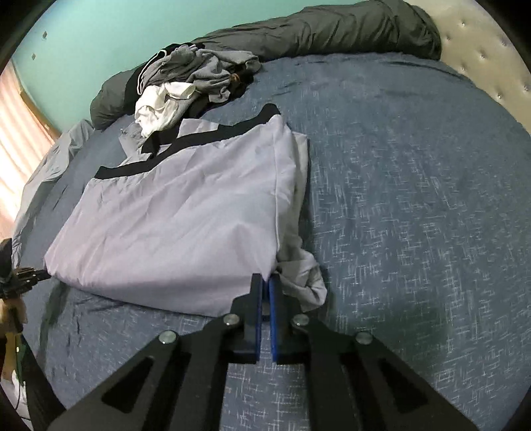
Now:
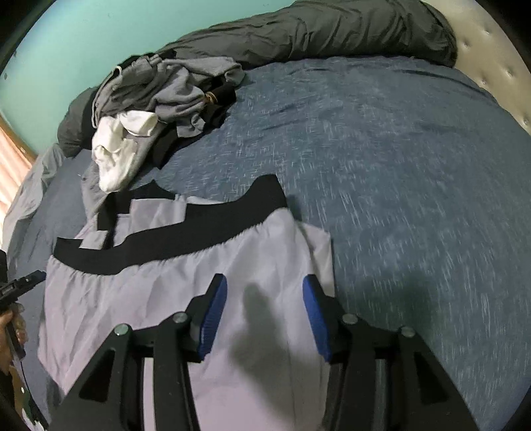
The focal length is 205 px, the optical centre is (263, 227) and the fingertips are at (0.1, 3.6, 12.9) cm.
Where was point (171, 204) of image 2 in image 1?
[209, 122]
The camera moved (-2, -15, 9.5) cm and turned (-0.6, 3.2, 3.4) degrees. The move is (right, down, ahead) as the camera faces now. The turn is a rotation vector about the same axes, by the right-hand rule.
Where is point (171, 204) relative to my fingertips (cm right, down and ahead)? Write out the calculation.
Same point in image 1: (209, 122)
Lens distortion: too large to triangulate
Depth by eye ≈ 21.5 cm
Right of the camera ≈ -10.3 cm
Down from the camera ≈ -2.6 cm
Offset = (right, down, depth) - fingertips = (-10.3, -2.6, 21.5) - (0.1, 3.6, 12.9) = (-10.4, -6.2, 8.6) cm
Is that point where the fingertips would close? no
